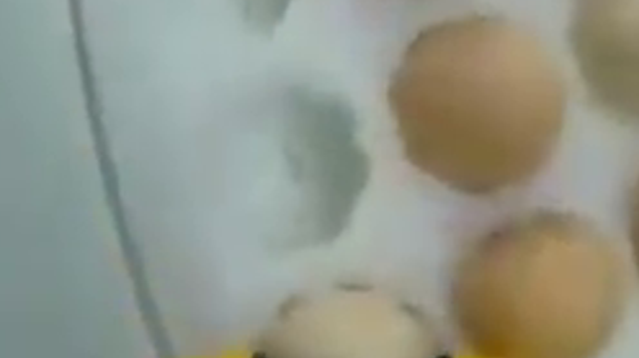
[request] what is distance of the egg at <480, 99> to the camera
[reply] roughly 12 centimetres
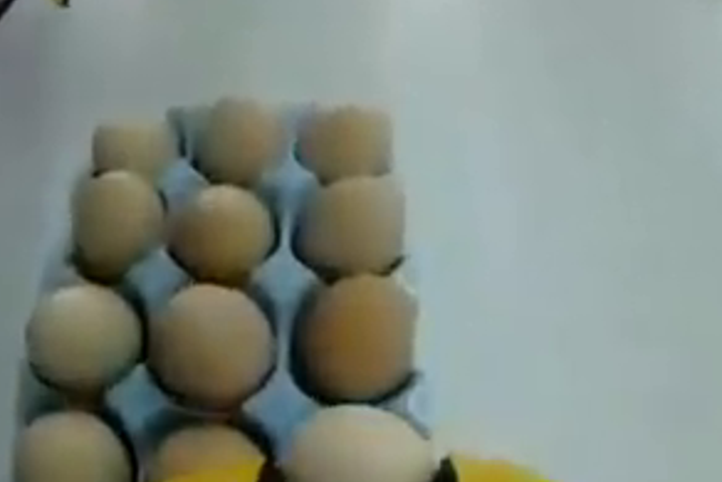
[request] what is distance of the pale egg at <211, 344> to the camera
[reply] roughly 15 centimetres
